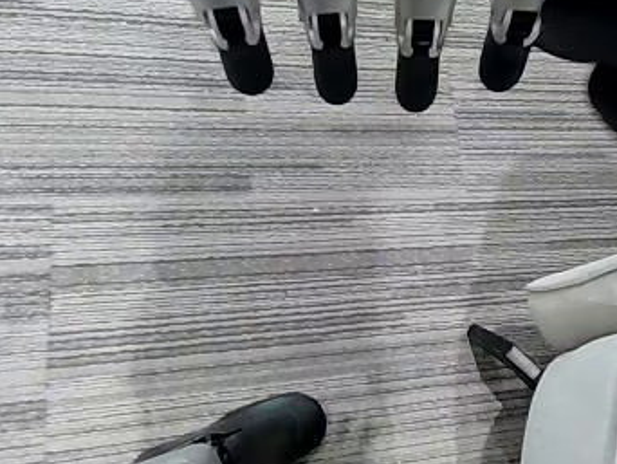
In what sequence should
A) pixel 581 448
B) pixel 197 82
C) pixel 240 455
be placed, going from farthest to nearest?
1. pixel 197 82
2. pixel 240 455
3. pixel 581 448

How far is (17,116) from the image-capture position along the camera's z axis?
2.134 feet

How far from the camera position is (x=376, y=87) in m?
0.70

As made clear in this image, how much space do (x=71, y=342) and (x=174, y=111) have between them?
0.26 m

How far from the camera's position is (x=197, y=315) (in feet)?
2.01

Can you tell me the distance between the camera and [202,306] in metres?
0.61

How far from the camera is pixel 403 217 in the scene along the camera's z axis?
65.8cm

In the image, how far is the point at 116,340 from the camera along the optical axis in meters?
0.60

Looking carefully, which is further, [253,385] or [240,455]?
[253,385]

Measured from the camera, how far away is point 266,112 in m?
0.68

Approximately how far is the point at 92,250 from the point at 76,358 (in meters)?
0.11

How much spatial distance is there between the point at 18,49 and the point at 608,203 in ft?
2.35

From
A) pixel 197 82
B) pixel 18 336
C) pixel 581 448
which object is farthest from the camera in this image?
pixel 197 82

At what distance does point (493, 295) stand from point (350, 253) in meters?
0.18

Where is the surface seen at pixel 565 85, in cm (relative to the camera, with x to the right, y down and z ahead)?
(35.5, -20.4, 73.3)

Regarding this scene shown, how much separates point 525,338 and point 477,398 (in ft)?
0.30

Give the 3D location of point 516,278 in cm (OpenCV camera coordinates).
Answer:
(25.2, 5.8, 65.3)

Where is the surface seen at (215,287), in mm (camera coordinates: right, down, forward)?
(-94, 58, 619)

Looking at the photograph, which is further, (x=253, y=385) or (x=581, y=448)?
(x=253, y=385)

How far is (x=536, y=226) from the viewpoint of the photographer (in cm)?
67.3

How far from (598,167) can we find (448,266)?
26.5 centimetres

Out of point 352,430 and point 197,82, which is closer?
point 352,430

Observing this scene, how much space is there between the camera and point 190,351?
0.60 metres
